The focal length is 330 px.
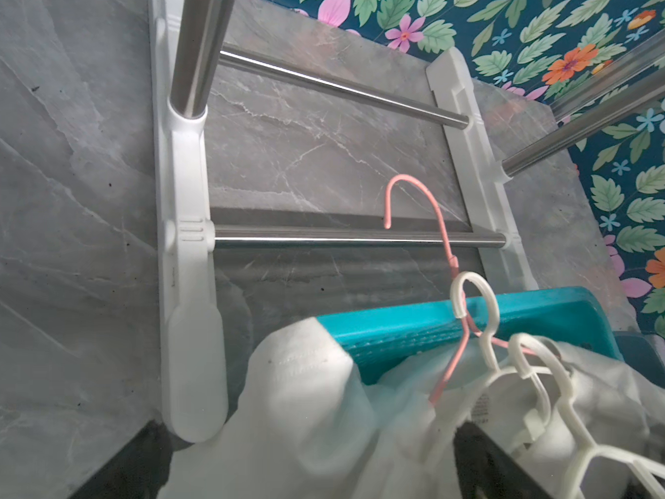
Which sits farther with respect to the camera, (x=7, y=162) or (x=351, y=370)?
(x=7, y=162)

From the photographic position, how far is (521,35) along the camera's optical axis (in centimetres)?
56.8

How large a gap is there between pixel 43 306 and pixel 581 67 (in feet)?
2.99

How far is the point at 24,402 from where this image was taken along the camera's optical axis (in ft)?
0.57

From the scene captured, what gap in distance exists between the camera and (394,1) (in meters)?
0.45

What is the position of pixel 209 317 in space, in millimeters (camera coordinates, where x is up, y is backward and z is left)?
(-39, -196, 75)

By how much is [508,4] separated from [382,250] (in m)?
0.43

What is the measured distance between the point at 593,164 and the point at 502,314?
0.71 metres

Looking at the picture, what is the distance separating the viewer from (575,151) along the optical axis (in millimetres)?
788

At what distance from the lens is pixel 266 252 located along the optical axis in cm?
27.9

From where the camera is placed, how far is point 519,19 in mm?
538

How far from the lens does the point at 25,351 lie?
17.9 centimetres

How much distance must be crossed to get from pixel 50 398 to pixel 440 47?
24.67 inches

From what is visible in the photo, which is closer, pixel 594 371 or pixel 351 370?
pixel 351 370

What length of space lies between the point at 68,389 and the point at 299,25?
1.317 feet

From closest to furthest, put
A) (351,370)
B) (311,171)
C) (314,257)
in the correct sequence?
1. (351,370)
2. (314,257)
3. (311,171)

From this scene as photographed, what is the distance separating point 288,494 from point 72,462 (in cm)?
13.6

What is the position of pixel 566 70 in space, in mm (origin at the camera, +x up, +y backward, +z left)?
(333, -682, -463)

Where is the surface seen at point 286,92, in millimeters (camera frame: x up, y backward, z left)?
(156, -351, 50)

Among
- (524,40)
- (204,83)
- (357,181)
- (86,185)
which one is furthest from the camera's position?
(524,40)

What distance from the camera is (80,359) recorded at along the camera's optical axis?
192 mm

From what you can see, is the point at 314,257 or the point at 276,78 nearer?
the point at 314,257

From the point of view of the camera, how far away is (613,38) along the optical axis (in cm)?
63.1
